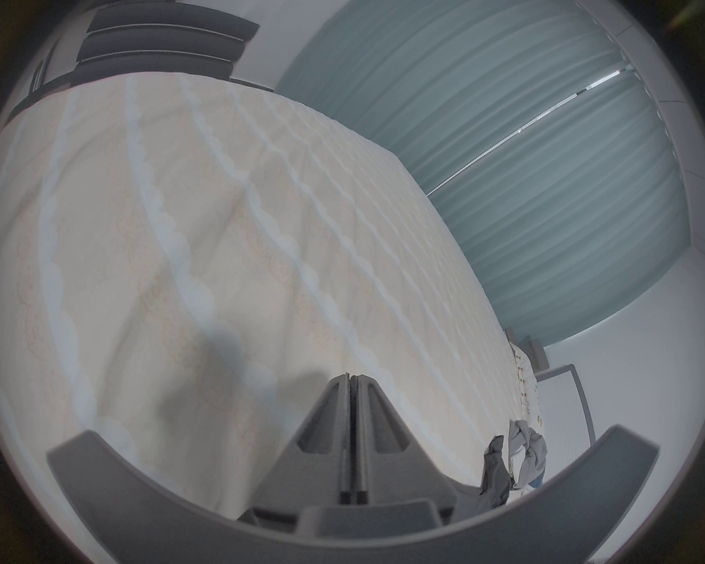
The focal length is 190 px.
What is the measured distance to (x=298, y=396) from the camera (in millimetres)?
103

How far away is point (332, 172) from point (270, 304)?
0.24 metres

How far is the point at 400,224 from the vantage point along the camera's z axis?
0.37 metres

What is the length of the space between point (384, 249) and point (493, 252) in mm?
1282

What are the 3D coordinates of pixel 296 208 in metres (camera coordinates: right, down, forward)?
(-0.053, -0.072, 0.176)

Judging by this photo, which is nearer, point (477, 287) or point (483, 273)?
point (477, 287)

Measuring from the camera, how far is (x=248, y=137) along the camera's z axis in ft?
0.56

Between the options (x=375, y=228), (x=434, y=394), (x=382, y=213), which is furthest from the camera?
(x=382, y=213)

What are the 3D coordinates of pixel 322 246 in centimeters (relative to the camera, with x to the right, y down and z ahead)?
(-2.7, -3.4, 17.7)

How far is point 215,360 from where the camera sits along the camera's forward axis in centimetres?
8.2

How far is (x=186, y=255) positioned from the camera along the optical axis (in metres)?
0.09

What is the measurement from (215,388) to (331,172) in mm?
296

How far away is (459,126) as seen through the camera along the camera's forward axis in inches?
33.99

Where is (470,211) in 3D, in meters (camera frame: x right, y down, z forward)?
(0.783, -0.466, 1.082)

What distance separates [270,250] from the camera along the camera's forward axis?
0.14 m

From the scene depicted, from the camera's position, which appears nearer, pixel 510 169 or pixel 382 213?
pixel 382 213

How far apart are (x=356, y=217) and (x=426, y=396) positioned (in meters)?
0.24

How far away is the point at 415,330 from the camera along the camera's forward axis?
0.753 feet

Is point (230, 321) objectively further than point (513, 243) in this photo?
No

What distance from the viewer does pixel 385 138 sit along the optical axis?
1.10 meters

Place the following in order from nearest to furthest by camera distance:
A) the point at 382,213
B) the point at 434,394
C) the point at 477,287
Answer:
the point at 434,394
the point at 382,213
the point at 477,287

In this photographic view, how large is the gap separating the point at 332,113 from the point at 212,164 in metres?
1.57

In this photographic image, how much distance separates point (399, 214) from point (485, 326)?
52.6 centimetres
